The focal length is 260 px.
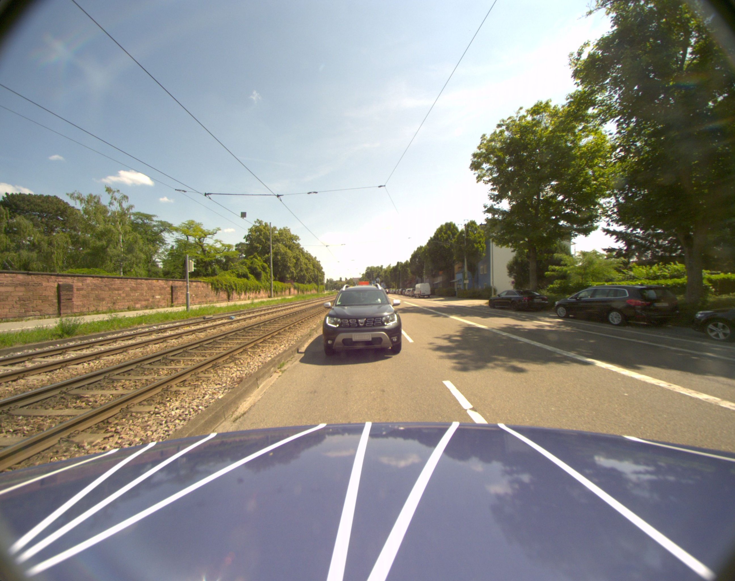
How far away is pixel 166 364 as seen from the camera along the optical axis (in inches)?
233

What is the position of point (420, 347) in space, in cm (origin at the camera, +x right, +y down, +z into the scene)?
(139, 148, 703)

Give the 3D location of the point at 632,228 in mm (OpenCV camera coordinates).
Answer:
(11948, -2925, 11694)

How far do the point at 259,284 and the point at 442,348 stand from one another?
32518mm

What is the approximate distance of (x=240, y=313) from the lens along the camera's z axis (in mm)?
17281

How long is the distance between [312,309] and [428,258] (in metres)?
41.2

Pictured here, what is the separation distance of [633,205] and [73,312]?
2794 cm

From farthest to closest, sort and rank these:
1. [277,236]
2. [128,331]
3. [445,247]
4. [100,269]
[277,236], [445,247], [100,269], [128,331]

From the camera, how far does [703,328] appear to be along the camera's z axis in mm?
7631

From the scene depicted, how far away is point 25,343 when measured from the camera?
6.97 metres

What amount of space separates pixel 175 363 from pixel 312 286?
246ft

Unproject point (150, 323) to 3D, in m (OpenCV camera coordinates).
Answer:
(-8.86, 1.23, 10.50)

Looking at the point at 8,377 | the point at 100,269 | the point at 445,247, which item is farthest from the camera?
the point at 445,247

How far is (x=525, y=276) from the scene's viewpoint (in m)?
25.8

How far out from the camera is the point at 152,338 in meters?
9.10

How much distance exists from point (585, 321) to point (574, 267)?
1121 cm

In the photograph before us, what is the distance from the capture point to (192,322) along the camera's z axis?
12607 mm

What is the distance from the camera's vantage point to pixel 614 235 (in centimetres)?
2868

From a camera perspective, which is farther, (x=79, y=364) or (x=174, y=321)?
(x=174, y=321)

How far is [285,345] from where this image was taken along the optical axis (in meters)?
7.77

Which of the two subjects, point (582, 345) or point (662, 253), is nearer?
point (582, 345)

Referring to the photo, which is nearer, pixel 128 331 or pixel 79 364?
pixel 79 364

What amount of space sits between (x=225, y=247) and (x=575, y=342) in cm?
5047
